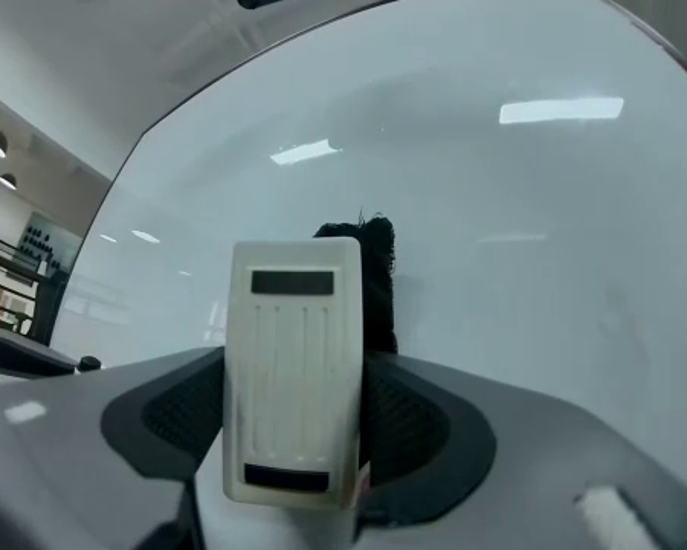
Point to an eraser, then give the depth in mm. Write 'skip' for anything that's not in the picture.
column 293, row 372, 79 mm
